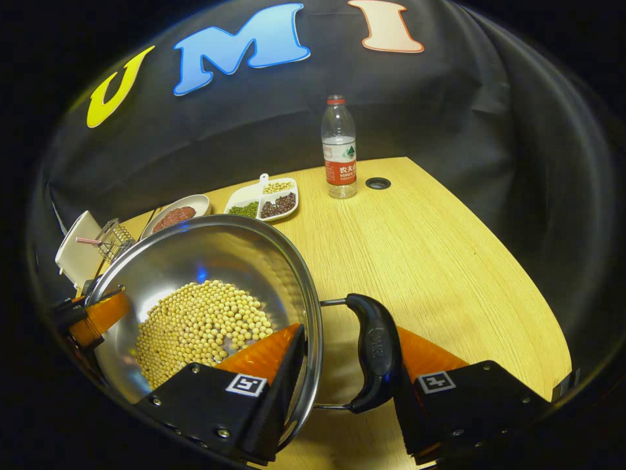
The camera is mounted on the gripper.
### The surface at [414, 255] from the surface at [195, 266], distance, in cm? Digits only.
28.7

### The surface at [232, 232] from the surface at [360, 258], distance, in cm? Digits only.
16.7

### The surface at [319, 158] from the surface at [448, 200], distance, in cm? Digits only.
35.1

### Could you estimate how far the surface at [448, 200] is from the camera, in cm? Digits only.
33.9

### Need depth of the surface at [210, 207] from the camera. Answer in cm. Digits only.
44.7

